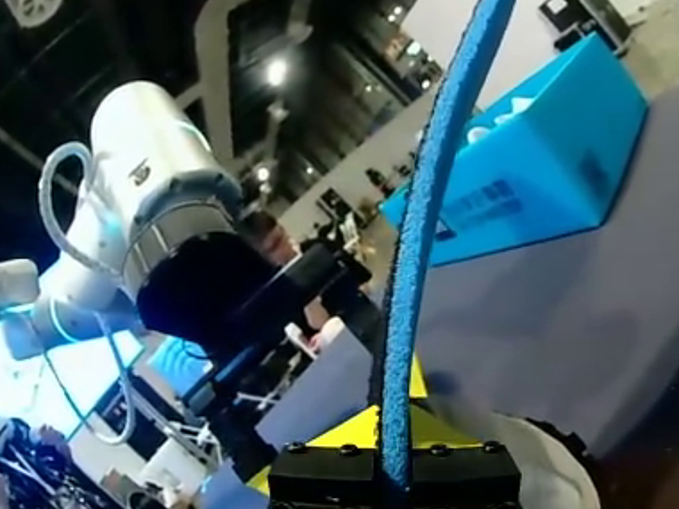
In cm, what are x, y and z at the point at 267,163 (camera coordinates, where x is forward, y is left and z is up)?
(771.0, 155.8, 191.3)

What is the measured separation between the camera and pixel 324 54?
23.306 ft

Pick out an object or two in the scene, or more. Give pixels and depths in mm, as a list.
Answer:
- insole [442,172]: 79 mm

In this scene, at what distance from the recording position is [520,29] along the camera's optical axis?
4.528 m

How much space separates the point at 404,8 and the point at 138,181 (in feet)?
22.803

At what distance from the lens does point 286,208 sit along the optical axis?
25.234ft

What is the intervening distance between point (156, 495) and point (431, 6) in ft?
24.891

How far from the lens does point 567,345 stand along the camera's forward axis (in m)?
0.239

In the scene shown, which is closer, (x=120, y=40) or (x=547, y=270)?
(x=547, y=270)

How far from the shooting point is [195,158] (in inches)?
9.97

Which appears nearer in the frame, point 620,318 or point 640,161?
point 620,318

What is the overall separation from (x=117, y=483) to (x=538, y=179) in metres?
3.829

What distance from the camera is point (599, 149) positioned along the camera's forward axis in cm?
32.6

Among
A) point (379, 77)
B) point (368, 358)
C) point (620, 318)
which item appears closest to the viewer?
point (620, 318)

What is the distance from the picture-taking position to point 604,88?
1.165 feet

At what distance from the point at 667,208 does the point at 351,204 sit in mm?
7366

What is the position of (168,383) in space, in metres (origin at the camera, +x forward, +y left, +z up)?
(2.853, 1.491, -1.062)

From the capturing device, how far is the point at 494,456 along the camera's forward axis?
74 mm
